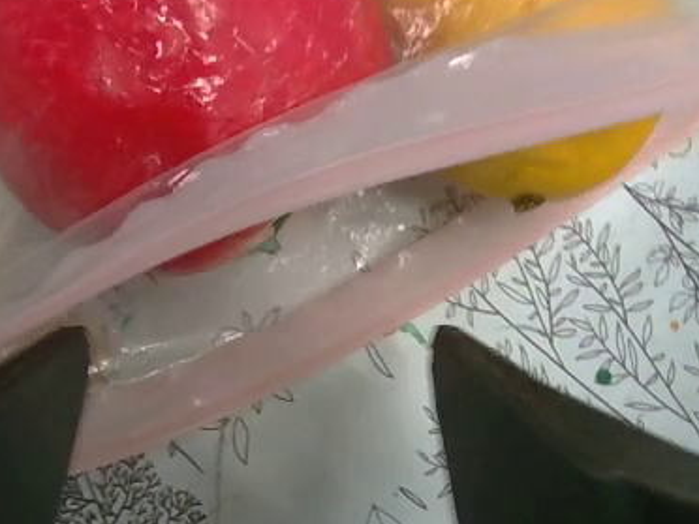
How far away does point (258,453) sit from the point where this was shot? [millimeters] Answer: Somewhere near 174 mm.
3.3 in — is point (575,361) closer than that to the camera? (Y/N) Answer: N
